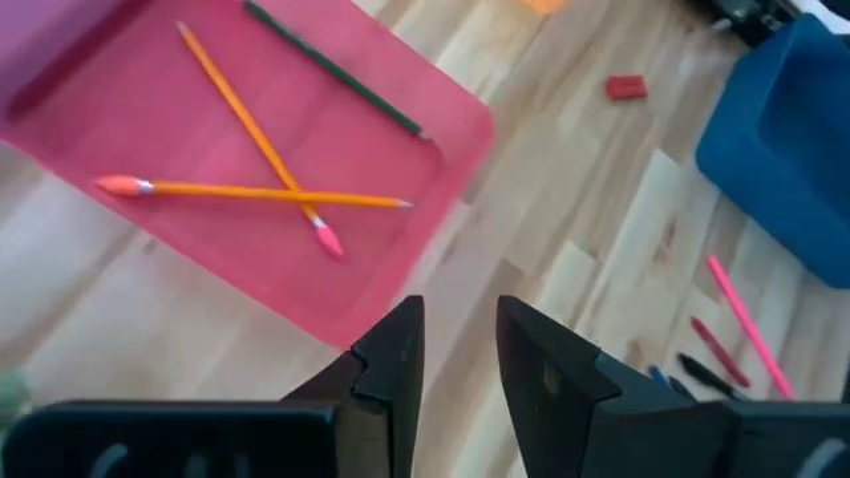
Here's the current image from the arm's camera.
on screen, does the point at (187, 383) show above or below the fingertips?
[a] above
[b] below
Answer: b
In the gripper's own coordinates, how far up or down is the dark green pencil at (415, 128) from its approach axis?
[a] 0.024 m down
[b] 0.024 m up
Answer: b
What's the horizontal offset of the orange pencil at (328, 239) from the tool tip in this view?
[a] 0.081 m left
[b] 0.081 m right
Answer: a
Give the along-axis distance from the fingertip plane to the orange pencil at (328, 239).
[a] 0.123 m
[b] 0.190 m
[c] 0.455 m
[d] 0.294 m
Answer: b
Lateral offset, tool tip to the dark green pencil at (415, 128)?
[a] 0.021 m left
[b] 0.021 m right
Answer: a
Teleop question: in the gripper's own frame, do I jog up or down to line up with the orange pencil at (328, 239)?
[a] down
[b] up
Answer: a
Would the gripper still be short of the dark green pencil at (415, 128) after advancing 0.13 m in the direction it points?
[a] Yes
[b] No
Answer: a
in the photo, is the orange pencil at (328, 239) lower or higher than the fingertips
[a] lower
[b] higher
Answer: b
